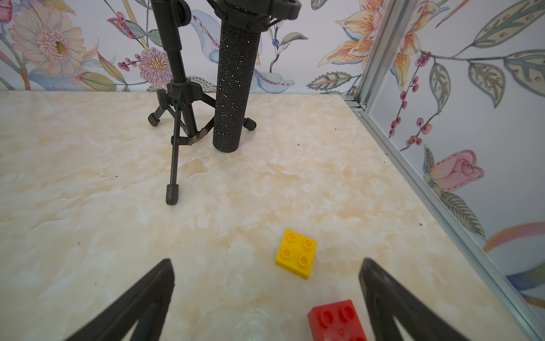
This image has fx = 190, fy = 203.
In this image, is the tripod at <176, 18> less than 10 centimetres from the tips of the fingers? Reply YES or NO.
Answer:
NO
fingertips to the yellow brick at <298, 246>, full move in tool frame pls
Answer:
right: 2.9 centimetres, down: 5.9 centimetres, forward: 6.7 centimetres
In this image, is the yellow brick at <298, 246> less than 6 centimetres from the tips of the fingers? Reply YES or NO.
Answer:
NO
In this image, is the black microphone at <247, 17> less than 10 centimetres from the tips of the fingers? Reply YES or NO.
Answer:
NO
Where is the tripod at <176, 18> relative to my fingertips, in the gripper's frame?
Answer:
left: 9.0 centimetres, up: 12.3 centimetres, forward: 16.3 centimetres
